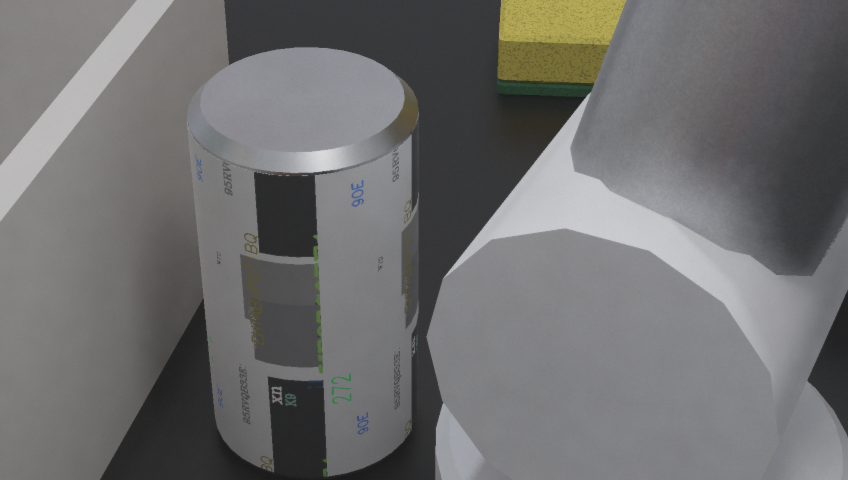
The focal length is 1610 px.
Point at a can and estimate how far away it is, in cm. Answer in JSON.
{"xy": [309, 257], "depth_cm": 45.0}
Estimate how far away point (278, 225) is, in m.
0.444
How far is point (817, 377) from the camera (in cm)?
54.7
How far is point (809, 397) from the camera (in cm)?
48.6
